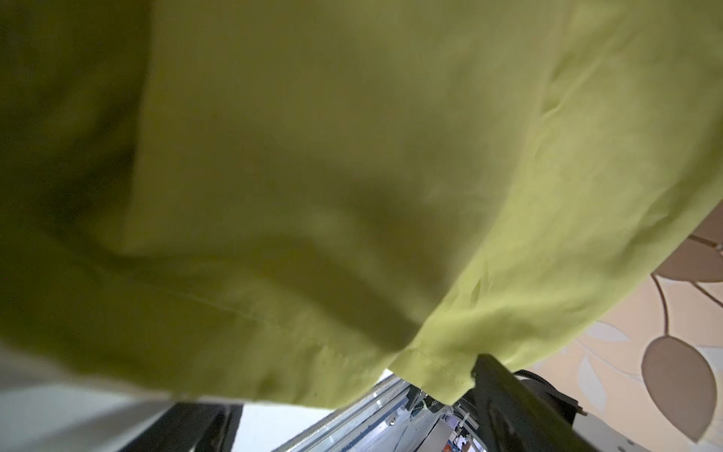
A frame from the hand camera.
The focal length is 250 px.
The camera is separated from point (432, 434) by 69.4 centimeters.
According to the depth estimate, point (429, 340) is 14.9 centimeters from the camera.
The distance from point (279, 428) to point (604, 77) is 22.7 centimeters.
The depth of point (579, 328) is 15.8 centimeters.
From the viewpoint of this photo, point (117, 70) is 4.5 centimeters away.
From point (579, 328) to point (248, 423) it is 19.6 centimeters.
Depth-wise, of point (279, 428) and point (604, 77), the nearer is point (604, 77).
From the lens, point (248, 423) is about 11.7 centimeters away.
